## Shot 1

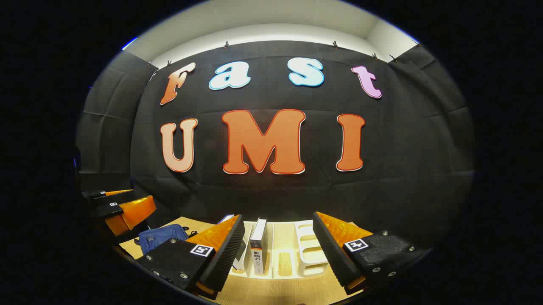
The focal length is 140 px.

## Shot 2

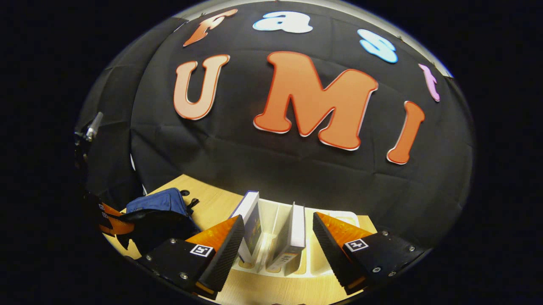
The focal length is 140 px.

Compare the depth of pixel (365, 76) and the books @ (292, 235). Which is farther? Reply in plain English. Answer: It's pixel (365, 76).
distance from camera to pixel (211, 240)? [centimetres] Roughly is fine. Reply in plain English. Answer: That's 8 centimetres.
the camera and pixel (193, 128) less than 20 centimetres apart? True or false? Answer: false
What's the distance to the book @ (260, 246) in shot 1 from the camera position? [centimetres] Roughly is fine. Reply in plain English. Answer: The book @ (260, 246) in shot 1 sits about 27 centimetres away.
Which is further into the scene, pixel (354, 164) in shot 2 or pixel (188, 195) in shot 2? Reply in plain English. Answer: My answer is pixel (188, 195) in shot 2.
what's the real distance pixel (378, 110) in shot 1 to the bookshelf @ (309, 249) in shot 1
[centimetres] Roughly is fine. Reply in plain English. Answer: It's about 80 centimetres.
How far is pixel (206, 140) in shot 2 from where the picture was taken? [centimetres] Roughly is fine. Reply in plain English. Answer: Around 49 centimetres.
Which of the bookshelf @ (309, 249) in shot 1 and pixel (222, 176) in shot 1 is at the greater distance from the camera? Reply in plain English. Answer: It's pixel (222, 176) in shot 1.
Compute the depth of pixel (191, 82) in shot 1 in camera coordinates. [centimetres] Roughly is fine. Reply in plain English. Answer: Approximately 55 centimetres.
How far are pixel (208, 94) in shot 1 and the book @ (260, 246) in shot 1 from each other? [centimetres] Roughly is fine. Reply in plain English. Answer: Close to 72 centimetres.
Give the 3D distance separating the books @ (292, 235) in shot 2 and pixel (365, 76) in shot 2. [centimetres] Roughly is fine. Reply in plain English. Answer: That's roughly 54 centimetres.
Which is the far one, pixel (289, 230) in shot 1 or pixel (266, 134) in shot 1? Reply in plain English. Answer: Pixel (266, 134) in shot 1 is further away.
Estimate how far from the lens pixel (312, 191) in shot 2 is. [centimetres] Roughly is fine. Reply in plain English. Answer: Its depth is about 51 centimetres.
